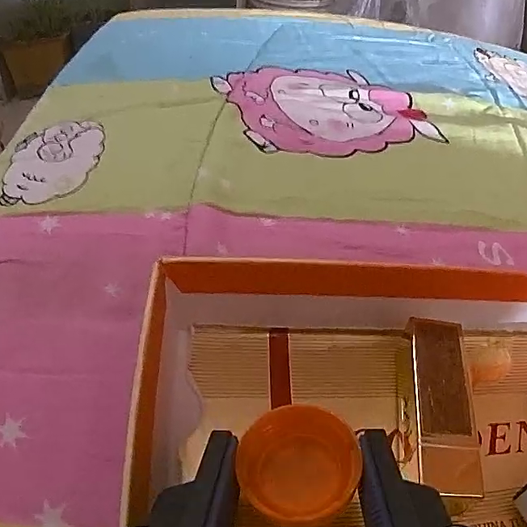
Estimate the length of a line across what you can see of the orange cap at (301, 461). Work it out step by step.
True size: about 3.0 cm
Opposite edges: (259, 511), (339, 417)
Size in the image = sqrt((339 - 259)^2 + (511 - 417)^2) = 123 px
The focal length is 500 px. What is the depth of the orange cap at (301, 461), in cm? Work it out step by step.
Depth = focal length * true size / size in the image = 500 * 3.0 / 123 = 12.2 cm
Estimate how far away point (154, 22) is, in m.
0.34
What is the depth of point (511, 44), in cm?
106.4
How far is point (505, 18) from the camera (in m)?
1.01
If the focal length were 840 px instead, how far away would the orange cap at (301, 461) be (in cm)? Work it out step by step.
Depth = focal length * true size / size in the image = 840 * 3.0 / 123 = 20.5 cm
